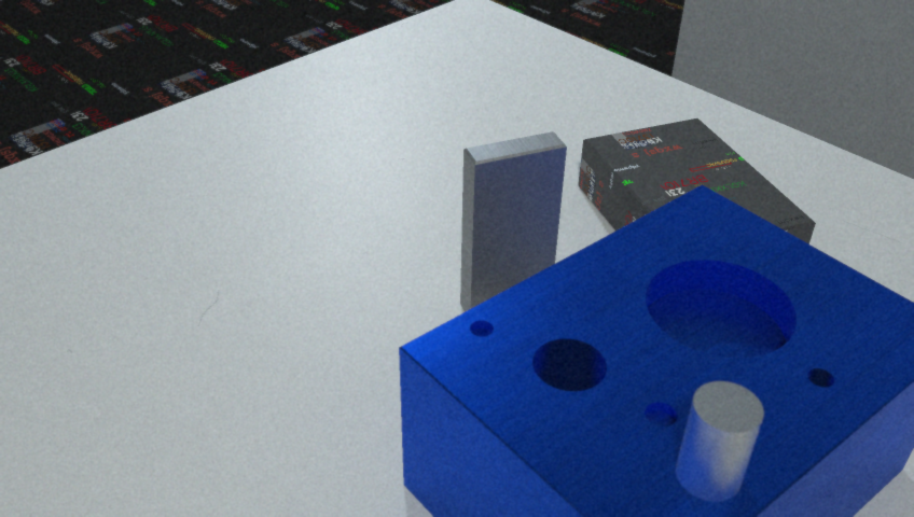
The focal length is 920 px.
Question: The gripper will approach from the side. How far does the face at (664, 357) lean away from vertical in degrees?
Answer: 90

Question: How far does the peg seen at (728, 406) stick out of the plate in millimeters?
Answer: 24

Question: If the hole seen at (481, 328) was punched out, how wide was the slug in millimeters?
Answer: 7

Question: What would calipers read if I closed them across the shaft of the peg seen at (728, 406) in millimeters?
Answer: 16

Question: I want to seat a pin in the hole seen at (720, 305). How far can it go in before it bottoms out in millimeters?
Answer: 12

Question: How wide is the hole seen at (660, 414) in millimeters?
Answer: 8

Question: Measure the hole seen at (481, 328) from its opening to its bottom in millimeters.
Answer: 3

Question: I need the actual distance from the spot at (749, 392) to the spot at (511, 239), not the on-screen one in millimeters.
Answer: 139

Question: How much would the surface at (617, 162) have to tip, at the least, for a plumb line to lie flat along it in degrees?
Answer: 90

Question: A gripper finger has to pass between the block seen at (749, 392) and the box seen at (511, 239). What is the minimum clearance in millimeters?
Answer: 35

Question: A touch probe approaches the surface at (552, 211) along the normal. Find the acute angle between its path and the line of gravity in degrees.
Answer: 90

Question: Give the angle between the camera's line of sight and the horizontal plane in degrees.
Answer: 38

